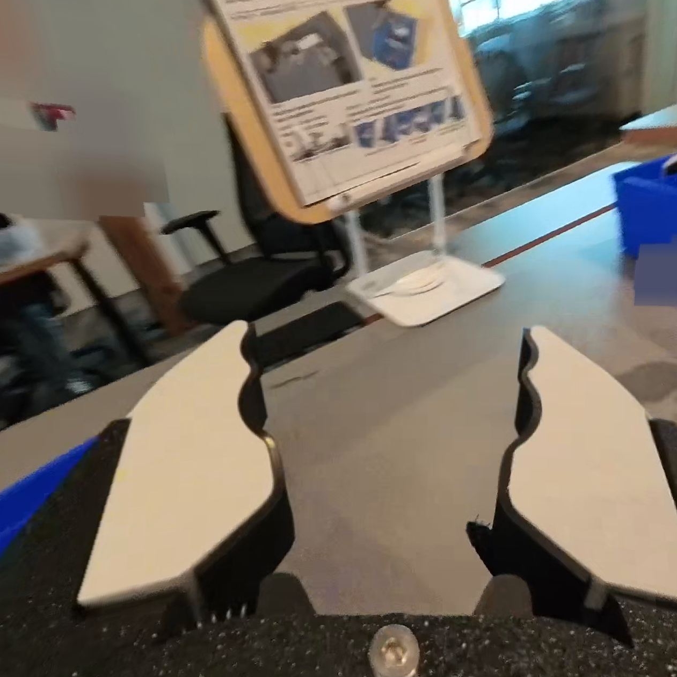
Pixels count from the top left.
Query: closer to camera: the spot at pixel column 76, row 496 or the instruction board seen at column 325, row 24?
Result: spot at pixel column 76, row 496
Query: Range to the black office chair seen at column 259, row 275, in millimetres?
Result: 1684
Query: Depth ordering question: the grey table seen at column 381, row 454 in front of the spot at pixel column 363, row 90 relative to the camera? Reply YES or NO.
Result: YES.
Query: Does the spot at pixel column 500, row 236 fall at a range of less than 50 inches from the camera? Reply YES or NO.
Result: YES.
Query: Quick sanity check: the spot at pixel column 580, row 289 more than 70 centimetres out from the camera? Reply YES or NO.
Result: NO.
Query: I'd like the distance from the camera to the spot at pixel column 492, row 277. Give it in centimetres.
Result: 59.4
